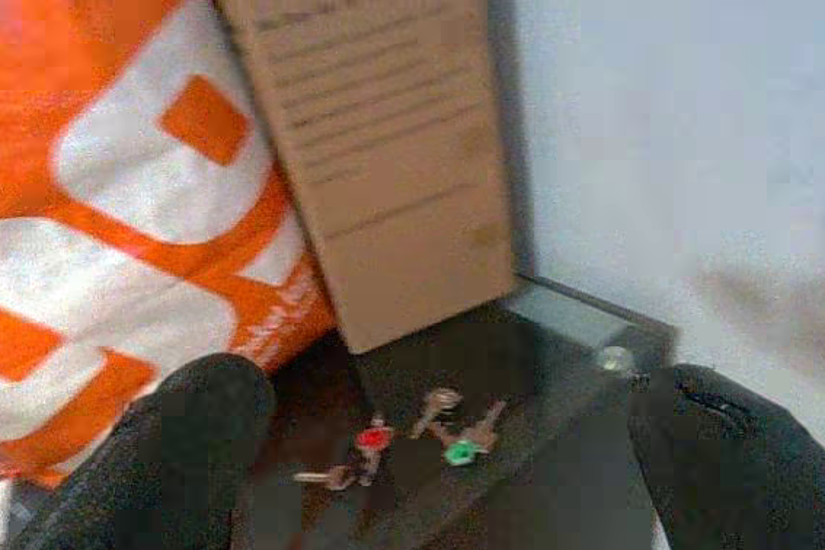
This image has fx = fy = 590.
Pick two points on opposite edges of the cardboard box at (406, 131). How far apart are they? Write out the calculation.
Physical size ~ 17.3 cm
Opposite edges: (288, 175), (493, 100)
Size in the image = sqrt((493 - 288)**2 + (175 - 100)**2) = 218 px
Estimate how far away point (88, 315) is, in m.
0.40
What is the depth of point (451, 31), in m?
0.43
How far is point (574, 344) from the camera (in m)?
0.50
